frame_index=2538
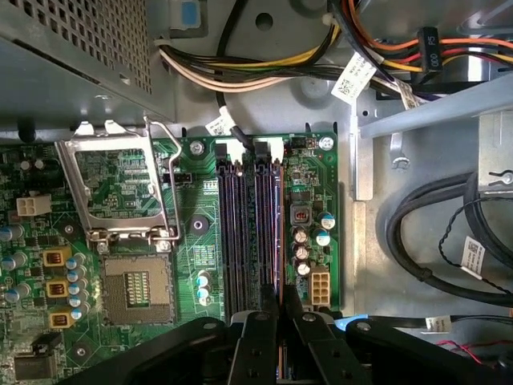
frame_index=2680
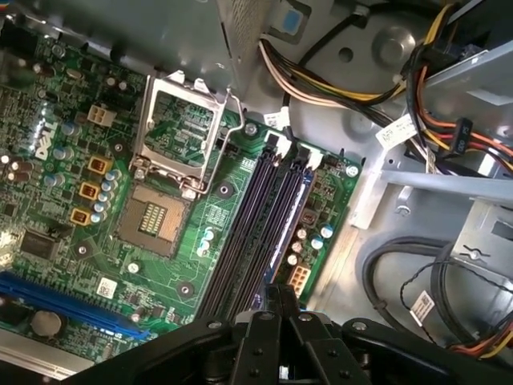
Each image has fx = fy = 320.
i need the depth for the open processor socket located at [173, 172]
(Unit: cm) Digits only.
20.2

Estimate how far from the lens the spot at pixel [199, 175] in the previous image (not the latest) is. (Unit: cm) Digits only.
17.8

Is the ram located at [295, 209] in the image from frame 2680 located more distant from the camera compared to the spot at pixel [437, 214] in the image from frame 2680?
nope

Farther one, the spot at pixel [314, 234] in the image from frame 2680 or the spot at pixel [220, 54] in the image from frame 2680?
spot at pixel [314, 234] in the image from frame 2680

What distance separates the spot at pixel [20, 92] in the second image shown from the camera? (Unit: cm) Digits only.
20.2

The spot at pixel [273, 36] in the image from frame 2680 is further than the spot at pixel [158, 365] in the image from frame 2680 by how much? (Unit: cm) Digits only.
12.3

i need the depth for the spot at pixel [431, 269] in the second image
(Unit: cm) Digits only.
23.1

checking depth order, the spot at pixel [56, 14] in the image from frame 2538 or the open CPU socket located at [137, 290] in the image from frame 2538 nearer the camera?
spot at pixel [56, 14] in the image from frame 2538

